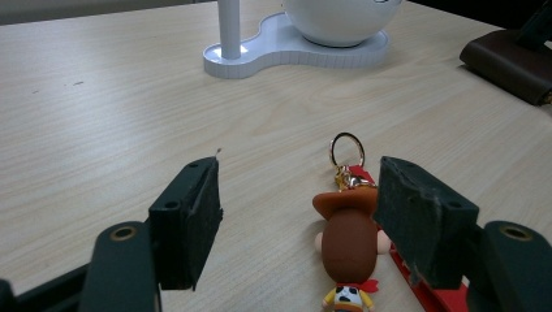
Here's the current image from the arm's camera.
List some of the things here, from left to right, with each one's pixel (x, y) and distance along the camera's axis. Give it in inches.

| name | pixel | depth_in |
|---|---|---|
| white lamp base | [277, 42] | 12.6 |
| cowboy doll keychain | [349, 245] | 4.9 |
| dark brown leather case | [496, 56] | 12.0 |

